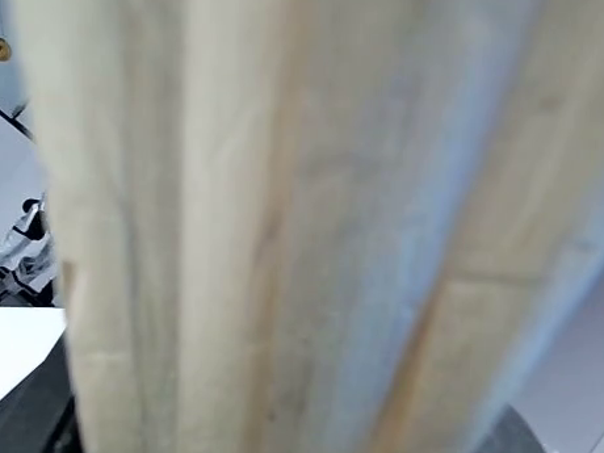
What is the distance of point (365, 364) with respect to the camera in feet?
0.16

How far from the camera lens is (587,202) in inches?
1.84

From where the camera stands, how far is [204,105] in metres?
0.04

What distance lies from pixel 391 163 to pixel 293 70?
14 millimetres

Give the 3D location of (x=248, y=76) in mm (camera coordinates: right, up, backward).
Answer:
(-5, 15, -40)

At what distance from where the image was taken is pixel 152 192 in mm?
42

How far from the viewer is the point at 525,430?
6.2 cm

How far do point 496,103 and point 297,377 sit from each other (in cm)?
3.7

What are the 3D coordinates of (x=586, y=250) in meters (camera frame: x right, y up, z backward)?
(0.032, -0.003, -0.048)

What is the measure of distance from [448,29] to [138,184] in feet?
0.11

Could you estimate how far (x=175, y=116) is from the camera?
0.04 m

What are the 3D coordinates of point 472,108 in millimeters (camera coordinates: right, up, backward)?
(17, 12, -43)

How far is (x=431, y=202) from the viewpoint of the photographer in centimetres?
4.5

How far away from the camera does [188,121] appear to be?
4.1 cm

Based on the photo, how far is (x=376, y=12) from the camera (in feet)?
0.14
